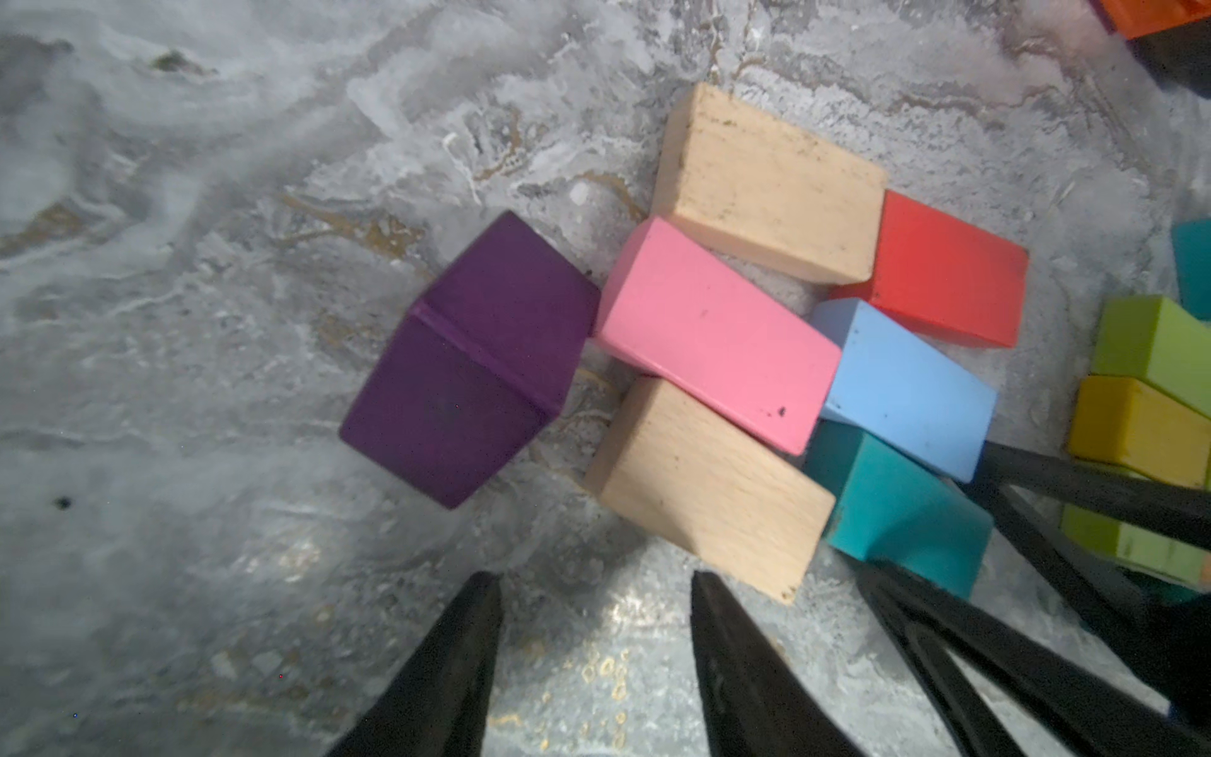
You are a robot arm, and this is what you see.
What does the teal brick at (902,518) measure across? 1.1 inches
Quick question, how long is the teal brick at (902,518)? 2.4 inches
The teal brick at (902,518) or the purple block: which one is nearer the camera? The purple block
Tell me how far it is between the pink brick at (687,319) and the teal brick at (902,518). 3.3 inches
